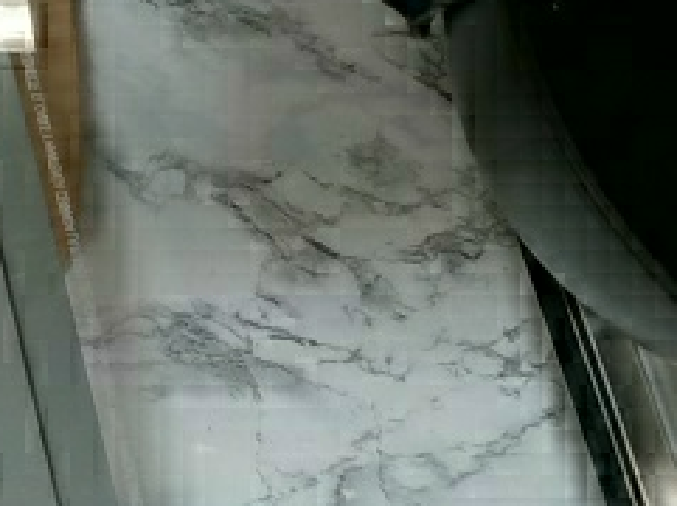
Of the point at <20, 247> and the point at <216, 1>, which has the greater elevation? The point at <20, 247>
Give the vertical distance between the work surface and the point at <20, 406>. 7.9 centimeters
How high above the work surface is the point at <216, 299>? 0.0 centimeters
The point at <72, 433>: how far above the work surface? 7.5 centimeters
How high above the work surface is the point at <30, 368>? 7.7 centimeters
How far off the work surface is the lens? 25.9 centimeters
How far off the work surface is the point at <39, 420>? 7.8 centimeters
